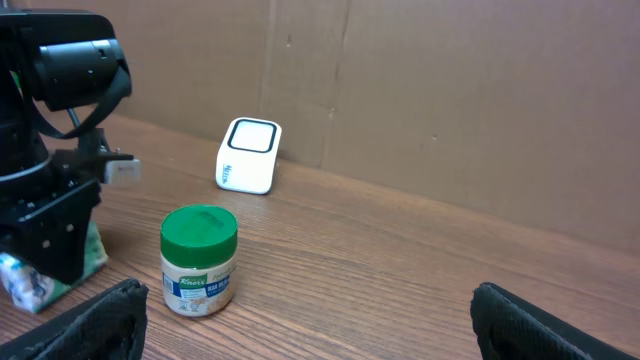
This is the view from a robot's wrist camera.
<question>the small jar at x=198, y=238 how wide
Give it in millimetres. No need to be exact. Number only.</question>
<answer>59</answer>
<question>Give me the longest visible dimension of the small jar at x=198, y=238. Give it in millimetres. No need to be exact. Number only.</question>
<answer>98</answer>
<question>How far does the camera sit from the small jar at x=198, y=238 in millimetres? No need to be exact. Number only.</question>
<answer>266</answer>
